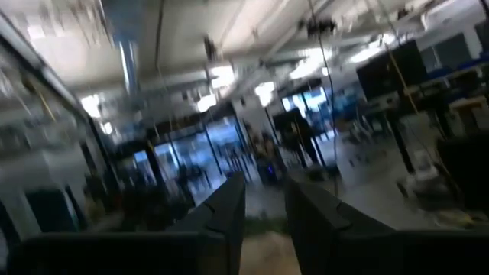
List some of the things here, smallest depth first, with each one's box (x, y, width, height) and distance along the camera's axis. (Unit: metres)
ceiling light: [27, 25, 18, 15], 2.486 m
large black monitor: [357, 40, 70, 60], 2.526 m
window: [434, 34, 37, 35], 3.280 m
ceiling light: [381, 34, 15, 11], 3.752 m
ceiling light: [80, 95, 21, 23], 4.196 m
ceiling light: [349, 47, 33, 16], 4.251 m
ceiling light: [210, 66, 25, 23], 4.655 m
window: [304, 87, 22, 25], 4.798 m
ceiling light: [290, 48, 42, 31], 4.882 m
window: [282, 94, 24, 23], 4.899 m
ceiling light: [259, 92, 14, 15], 5.117 m
ceiling light: [254, 82, 21, 14], 5.130 m
ceiling light: [197, 94, 20, 18], 5.262 m

